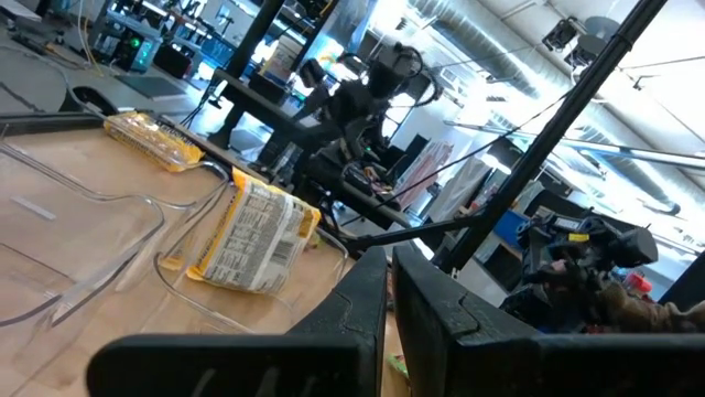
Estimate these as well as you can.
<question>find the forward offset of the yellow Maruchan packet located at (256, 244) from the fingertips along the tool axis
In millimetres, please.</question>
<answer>~236 millimetres.</answer>
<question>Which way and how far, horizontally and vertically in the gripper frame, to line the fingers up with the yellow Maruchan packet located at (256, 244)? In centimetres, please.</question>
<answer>11.4 centimetres left, 11.2 centimetres down.</answer>
